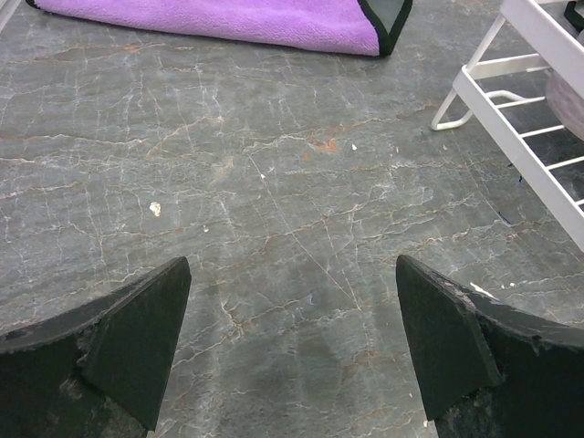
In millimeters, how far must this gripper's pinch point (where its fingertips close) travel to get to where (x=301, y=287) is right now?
59

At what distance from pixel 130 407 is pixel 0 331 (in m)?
0.132

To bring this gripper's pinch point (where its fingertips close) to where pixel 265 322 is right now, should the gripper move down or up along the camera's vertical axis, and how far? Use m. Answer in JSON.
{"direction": "down", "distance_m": 0.037}

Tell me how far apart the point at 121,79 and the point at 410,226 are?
24.0cm

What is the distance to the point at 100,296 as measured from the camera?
0.623ft

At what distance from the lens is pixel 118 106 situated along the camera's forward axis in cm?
25.7

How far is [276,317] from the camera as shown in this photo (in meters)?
0.195

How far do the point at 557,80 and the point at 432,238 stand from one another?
134 millimetres

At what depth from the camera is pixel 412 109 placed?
29.0 cm

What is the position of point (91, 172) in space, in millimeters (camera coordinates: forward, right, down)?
(227, -132, -29)

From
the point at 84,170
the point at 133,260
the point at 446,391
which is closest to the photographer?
the point at 446,391

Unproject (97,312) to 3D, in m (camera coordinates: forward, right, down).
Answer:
(0.089, -0.050, 0.024)

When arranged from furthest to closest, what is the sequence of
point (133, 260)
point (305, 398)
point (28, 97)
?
point (28, 97), point (133, 260), point (305, 398)

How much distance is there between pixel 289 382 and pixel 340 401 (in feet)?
0.089

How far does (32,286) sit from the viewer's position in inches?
7.41

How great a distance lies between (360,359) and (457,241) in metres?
0.102

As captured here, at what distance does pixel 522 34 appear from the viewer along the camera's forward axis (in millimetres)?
185

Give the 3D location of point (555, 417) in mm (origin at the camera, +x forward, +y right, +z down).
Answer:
(61, 45, 35)

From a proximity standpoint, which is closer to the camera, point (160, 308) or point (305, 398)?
point (160, 308)

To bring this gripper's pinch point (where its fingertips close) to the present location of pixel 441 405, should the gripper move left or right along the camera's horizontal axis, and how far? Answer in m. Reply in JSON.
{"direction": "right", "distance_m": 0.045}

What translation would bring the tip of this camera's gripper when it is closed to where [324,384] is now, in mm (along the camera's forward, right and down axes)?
(31, 16, 65)

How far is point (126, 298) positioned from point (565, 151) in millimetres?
332

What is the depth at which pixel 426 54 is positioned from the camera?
0.330m

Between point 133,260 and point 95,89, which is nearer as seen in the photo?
point 133,260

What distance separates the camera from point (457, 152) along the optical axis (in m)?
0.272

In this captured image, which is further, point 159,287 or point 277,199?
point 277,199

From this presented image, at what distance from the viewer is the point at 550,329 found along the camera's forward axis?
2.94 inches
